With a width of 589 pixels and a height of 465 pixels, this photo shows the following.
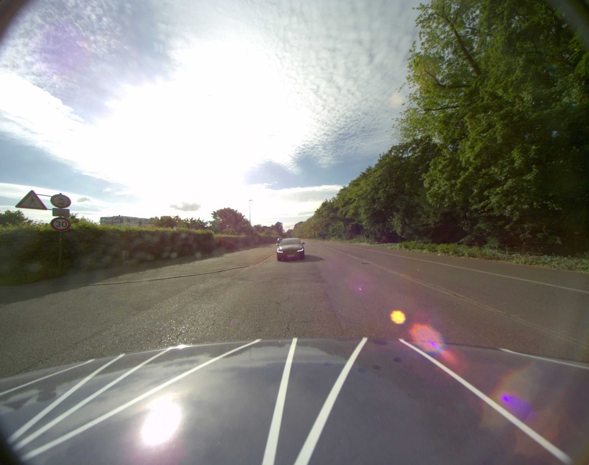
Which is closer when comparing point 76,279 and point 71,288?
point 71,288

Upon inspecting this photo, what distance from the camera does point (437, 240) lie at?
1597cm

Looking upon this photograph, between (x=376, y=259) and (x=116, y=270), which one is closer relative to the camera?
(x=116, y=270)

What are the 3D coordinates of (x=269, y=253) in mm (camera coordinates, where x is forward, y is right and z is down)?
(23149, -2966, 2029)

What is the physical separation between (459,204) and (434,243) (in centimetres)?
607

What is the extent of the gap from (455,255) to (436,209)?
3675mm

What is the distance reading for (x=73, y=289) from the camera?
712 centimetres

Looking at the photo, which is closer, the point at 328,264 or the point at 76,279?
the point at 76,279

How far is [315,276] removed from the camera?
8963 mm

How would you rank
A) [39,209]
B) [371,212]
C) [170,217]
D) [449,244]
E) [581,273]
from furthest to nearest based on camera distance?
[170,217] → [371,212] → [449,244] → [39,209] → [581,273]

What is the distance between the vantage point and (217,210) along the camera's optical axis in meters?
52.1

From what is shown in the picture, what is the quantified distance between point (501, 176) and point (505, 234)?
3206 millimetres

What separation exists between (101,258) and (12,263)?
102 inches

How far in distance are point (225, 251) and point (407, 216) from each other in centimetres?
1990

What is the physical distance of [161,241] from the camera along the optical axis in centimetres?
1437

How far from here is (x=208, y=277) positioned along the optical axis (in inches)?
354

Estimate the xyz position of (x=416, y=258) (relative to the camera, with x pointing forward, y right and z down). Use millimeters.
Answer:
(13760, 8036, 1608)

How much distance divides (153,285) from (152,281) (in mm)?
653

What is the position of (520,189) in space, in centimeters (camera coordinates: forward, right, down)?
(742, 806, -163)

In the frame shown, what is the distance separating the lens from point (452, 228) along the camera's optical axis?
1694 cm

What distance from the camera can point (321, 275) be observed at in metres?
9.34

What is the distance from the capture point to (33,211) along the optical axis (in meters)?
8.06

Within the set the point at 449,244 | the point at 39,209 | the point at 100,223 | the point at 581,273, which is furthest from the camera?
the point at 449,244
